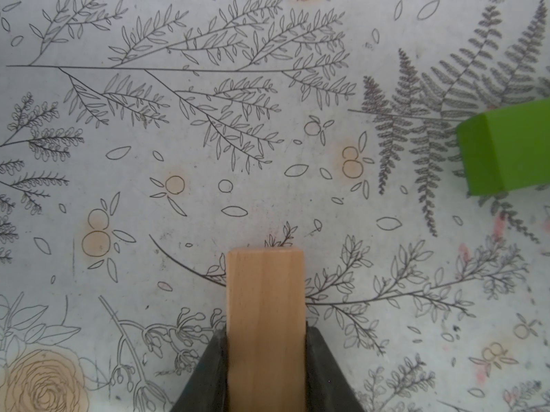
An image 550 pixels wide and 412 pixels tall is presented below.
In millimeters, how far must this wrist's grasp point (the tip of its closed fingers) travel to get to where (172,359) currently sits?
40

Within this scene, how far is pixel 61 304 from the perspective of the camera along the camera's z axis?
95 millimetres

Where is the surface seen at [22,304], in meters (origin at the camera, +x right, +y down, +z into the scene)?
(-0.110, 0.040, 0.094)

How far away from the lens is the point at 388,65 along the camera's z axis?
0.345 feet

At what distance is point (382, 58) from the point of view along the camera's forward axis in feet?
0.345

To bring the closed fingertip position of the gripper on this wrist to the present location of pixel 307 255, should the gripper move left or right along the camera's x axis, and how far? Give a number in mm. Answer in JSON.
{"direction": "right", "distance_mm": 19}

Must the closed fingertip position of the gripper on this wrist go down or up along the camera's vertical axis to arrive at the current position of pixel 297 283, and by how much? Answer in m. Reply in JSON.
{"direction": "up", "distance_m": 0.024}

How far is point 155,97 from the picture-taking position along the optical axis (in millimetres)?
100

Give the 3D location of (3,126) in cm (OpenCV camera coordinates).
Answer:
(-12.1, -3.3, 9.7)

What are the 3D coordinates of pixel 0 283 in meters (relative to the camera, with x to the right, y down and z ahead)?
(-0.120, 0.031, 0.094)

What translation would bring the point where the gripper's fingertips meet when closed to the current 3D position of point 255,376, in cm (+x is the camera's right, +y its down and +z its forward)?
(-0.2, 0.7, -1.2)

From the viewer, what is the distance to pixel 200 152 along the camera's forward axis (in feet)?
0.328

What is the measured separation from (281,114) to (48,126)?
0.104 meters

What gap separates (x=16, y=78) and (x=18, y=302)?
93 millimetres

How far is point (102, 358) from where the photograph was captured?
94mm

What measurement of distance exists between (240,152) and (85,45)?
0.084m

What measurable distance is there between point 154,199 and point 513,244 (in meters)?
0.155

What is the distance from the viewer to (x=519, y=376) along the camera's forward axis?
0.102 metres

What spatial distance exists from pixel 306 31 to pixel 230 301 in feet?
0.368

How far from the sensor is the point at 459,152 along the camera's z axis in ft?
0.345

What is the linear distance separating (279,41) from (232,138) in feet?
0.152

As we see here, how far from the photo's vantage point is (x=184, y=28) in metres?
0.102
